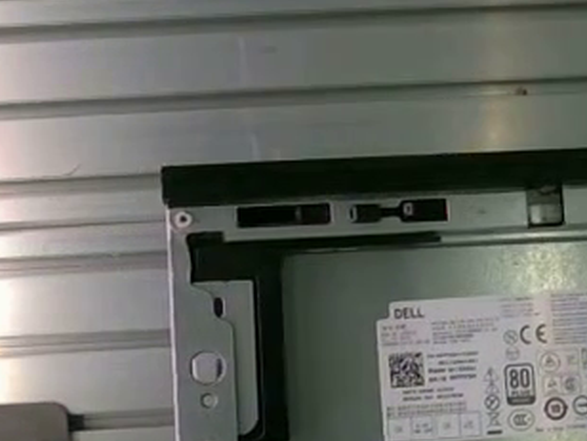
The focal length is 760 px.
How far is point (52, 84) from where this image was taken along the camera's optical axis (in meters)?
0.384

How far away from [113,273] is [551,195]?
0.226m

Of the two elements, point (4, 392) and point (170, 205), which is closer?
point (170, 205)

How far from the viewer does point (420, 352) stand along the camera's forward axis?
0.737 feet

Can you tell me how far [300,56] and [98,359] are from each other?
0.610 feet

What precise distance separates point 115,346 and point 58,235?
63 mm

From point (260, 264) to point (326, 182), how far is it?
0.030 m

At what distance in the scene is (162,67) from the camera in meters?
0.391

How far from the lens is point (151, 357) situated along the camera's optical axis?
0.371m

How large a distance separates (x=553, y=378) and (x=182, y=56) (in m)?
0.250

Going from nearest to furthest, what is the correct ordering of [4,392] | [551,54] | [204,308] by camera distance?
1. [204,308]
2. [4,392]
3. [551,54]

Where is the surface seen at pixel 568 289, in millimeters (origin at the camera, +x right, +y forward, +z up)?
(82, 232, -21)

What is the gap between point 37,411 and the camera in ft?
1.174

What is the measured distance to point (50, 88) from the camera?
1.258 ft

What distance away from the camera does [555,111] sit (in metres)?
0.409

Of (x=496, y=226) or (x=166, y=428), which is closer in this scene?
(x=496, y=226)

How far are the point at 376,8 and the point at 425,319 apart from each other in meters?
0.227

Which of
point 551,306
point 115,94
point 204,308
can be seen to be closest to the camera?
point 204,308

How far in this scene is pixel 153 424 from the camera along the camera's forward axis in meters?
0.367

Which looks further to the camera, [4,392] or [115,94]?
[115,94]

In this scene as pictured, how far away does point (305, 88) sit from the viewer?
0.397 meters

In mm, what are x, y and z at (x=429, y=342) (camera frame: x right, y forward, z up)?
(40, 225, -37)

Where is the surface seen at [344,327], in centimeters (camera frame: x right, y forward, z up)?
(1.5, 22.3, -3.2)
